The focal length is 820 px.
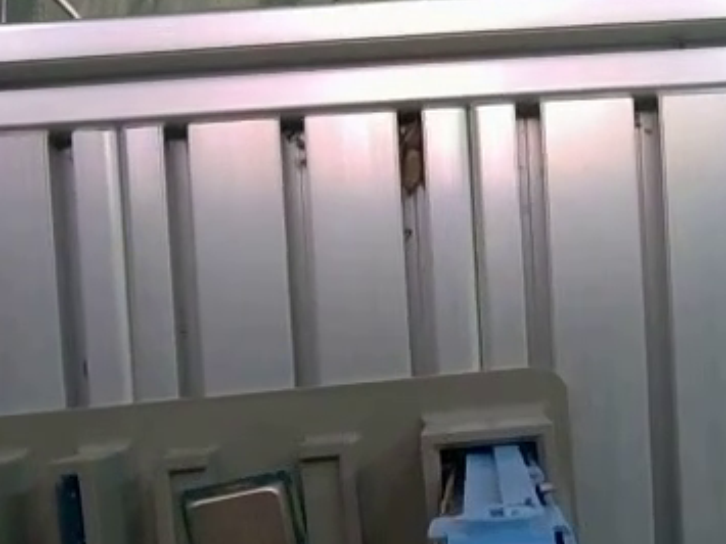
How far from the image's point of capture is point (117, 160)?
0.968ft

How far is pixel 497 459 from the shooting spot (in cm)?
20.6

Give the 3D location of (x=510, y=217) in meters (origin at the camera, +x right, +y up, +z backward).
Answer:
(0.050, 0.018, -0.274)

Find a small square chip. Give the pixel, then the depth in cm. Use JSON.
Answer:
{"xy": [242, 536], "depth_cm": 25.6}

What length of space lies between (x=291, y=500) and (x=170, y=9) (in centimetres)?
107.0

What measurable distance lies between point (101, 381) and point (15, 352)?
3.2 cm

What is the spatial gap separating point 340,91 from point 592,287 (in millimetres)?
108

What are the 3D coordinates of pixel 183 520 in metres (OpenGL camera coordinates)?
(-0.058, -0.080, -0.263)

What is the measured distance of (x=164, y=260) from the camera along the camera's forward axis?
0.289 metres

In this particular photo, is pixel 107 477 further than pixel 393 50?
No

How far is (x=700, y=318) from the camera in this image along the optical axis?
263mm

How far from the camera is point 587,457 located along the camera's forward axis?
26.3cm

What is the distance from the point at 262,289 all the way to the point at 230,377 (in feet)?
0.105

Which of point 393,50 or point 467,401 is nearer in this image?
point 467,401

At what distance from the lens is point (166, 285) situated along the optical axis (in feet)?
0.946

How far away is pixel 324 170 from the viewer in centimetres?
28.4

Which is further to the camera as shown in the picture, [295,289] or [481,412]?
[295,289]

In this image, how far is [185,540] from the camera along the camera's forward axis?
263 mm
